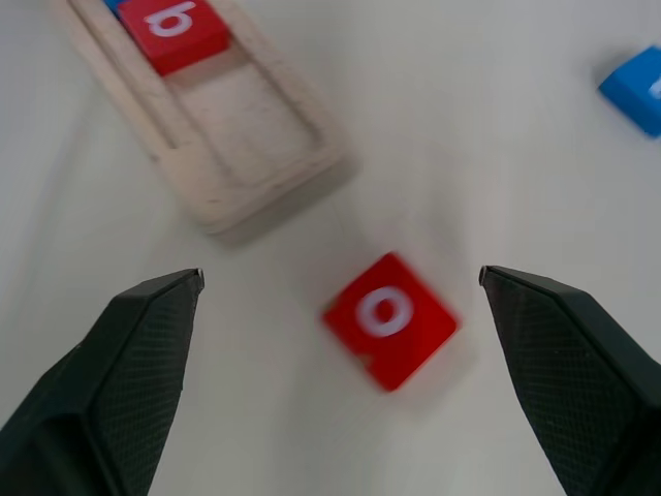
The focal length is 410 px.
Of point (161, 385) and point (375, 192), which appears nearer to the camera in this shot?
point (161, 385)

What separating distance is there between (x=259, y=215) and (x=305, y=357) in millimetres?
50

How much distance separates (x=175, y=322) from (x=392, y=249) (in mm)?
77

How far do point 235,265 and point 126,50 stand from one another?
3.81 inches

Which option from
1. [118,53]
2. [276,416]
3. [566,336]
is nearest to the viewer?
[566,336]

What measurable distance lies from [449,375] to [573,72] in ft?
0.461

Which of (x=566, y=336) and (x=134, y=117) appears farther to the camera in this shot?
(x=134, y=117)

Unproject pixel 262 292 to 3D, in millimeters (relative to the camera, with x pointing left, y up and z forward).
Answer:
(20, -14, 129)

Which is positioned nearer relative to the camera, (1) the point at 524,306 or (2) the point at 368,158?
(1) the point at 524,306

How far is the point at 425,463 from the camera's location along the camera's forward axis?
4.47 inches

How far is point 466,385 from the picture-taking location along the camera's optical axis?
0.121 meters

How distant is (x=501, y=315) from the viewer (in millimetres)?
94

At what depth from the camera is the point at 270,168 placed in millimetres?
143

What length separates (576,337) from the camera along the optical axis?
66mm

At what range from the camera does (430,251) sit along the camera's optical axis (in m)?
0.138

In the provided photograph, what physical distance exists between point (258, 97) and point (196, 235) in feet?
0.193

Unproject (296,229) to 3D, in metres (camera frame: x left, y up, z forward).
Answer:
(0.010, 0.006, 0.138)

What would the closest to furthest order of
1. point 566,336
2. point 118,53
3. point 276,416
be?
point 566,336
point 276,416
point 118,53

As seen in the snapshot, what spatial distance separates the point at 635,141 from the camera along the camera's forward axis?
0.531ft

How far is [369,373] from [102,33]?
160 mm

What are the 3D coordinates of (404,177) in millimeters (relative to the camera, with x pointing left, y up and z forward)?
(-29, 26, 148)

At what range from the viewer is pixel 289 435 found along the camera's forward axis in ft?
0.374

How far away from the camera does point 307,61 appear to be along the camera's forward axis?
16.2 cm
